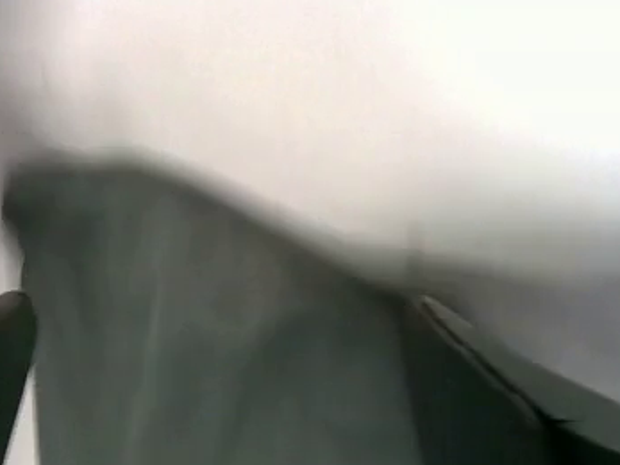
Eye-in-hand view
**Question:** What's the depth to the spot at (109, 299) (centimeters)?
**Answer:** About 33.0 cm.

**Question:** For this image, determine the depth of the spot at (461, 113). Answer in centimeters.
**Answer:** About 20.2 cm.

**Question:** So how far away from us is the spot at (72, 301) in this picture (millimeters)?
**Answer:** About 351 mm.

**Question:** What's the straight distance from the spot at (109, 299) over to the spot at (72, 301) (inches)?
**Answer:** About 1.3 in.

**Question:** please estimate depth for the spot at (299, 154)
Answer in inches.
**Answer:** About 9.5 in.

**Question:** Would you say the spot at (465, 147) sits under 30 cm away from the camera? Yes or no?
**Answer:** Yes.

